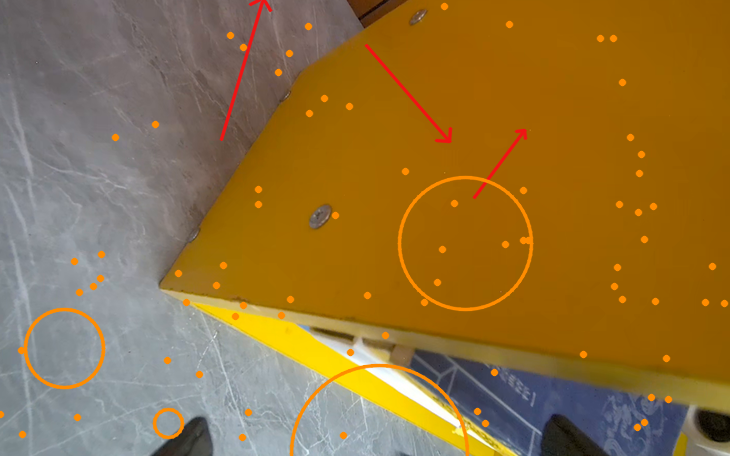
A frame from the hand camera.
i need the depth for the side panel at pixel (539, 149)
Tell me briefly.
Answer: 8.6 centimetres or so.
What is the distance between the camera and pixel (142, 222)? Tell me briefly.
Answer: That's 21.7 centimetres.
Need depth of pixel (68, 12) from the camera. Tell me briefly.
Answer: I'd estimate 20.1 centimetres.
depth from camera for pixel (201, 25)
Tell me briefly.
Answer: 25.0 centimetres.
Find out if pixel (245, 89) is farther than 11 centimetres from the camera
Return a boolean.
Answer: True
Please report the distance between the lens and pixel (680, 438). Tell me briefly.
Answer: Maybe 21.6 centimetres.
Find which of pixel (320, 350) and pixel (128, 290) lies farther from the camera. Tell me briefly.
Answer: Pixel (320, 350) is deeper.
